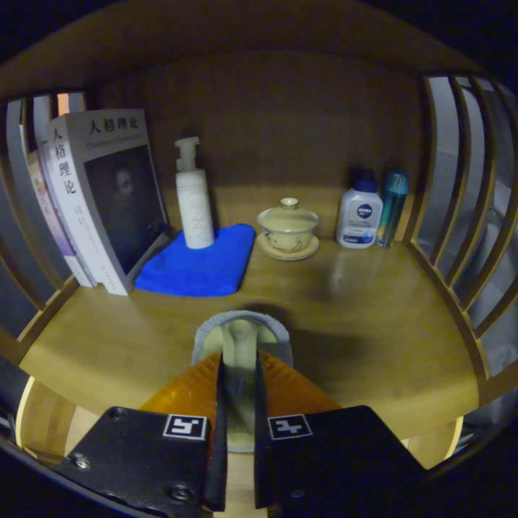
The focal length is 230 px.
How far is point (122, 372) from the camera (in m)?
0.178
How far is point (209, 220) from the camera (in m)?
0.332
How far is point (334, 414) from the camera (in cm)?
6.2
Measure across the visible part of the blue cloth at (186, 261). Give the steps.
True size ≈ 13.3 cm
Edges: (146, 263), (247, 259)
Apparent size = sqrt((247 - 146)^2 + (263 - 259)^2) = 101 px
